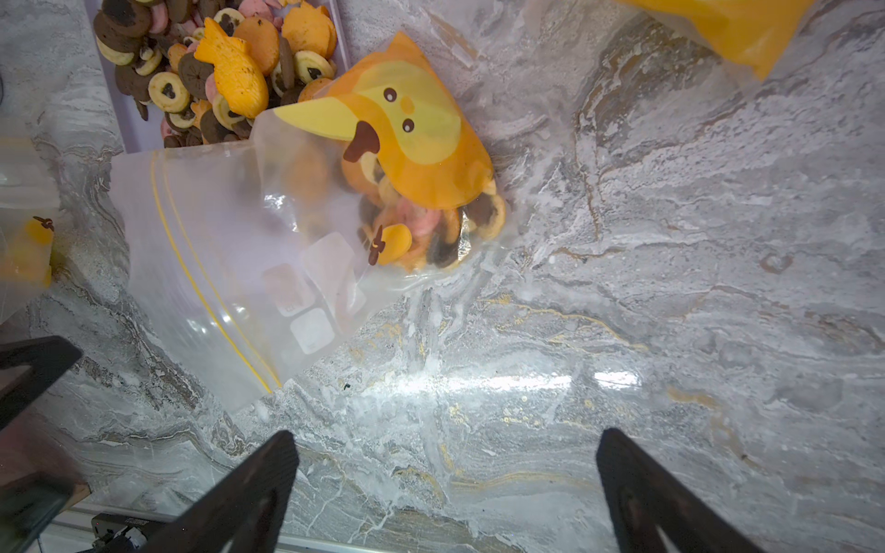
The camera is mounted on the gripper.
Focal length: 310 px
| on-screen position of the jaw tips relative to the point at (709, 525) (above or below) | above |
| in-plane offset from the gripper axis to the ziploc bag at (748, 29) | right: 14 centimetres; up: 12 centimetres |
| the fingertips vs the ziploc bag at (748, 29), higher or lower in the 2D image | lower |
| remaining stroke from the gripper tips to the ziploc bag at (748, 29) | 12 centimetres |
